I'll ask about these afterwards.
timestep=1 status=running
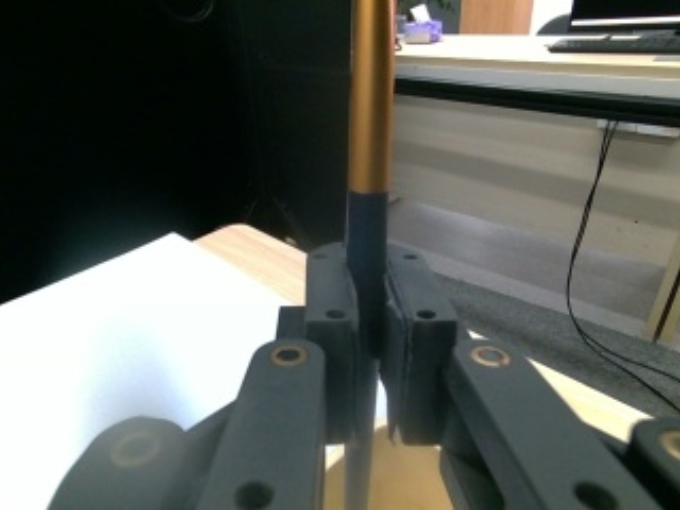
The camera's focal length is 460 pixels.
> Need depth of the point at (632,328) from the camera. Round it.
Its depth is about 54 inches.
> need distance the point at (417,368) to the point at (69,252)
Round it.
Just about 42 inches.
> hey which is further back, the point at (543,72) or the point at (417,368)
Probably the point at (543,72).
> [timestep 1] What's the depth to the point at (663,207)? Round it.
About 46 inches.
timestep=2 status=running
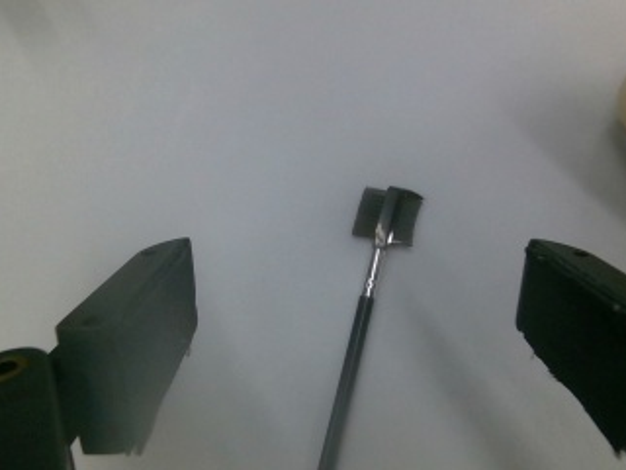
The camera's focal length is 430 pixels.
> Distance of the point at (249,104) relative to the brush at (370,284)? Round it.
About 4 inches apart.
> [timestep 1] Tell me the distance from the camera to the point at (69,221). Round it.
Approximately 37 inches.
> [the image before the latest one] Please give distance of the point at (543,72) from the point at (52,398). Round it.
I'd say 44 inches.
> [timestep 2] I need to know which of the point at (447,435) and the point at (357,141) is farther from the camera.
The point at (357,141) is deeper.
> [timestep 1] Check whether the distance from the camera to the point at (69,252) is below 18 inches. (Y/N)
N.
